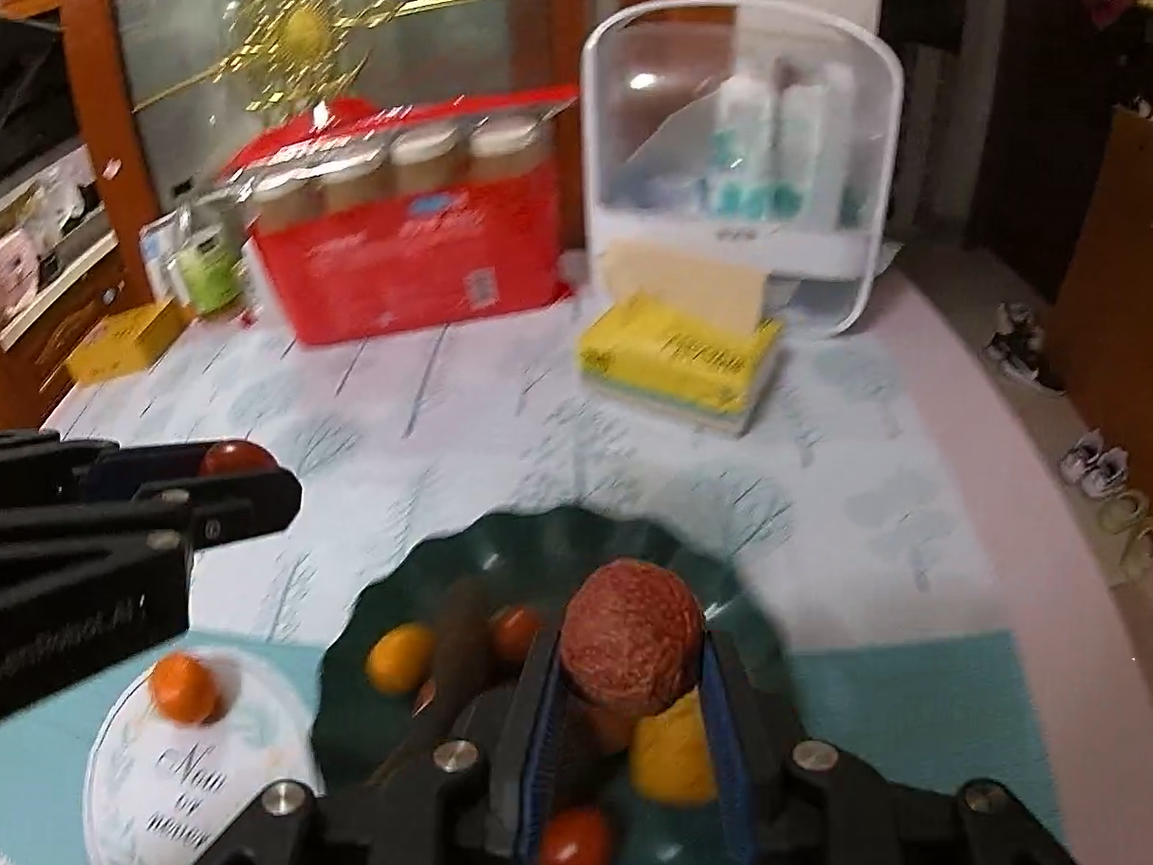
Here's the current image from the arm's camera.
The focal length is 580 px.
Question: Which arrow key, left or right, moves a cursor on this image from the rough reddish-brown round fruit at pixel [632, 627] toward the yellow fruit at pixel [400, 661]?
Answer: left

Question: Placing a thin print of this photo face up on a lightbox and looking down, which side would the yellow fruit at pixel [400, 661] appear on: left or right?
Answer: left

Question: A robot reported the yellow fruit at pixel [400, 661] as the more distant object compared with the rough reddish-brown round fruit at pixel [632, 627]. Was that report accurate?
Answer: yes

Question: Applying a synthetic depth-of-field filter focused right near the lens, which would lose more detail, the yellow fruit at pixel [400, 661] or the rough reddish-brown round fruit at pixel [632, 627]?
Answer: the yellow fruit

